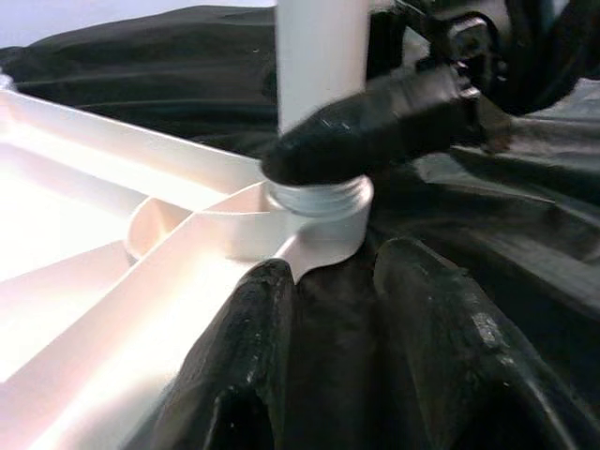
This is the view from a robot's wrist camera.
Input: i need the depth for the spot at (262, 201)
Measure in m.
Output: 0.174 m
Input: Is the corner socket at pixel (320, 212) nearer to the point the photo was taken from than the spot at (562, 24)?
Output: no
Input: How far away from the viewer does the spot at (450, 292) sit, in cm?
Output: 7.0 cm
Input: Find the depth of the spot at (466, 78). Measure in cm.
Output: 12.2 cm
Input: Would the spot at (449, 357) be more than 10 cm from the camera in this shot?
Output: no
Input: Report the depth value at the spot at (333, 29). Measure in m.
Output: 0.127 m
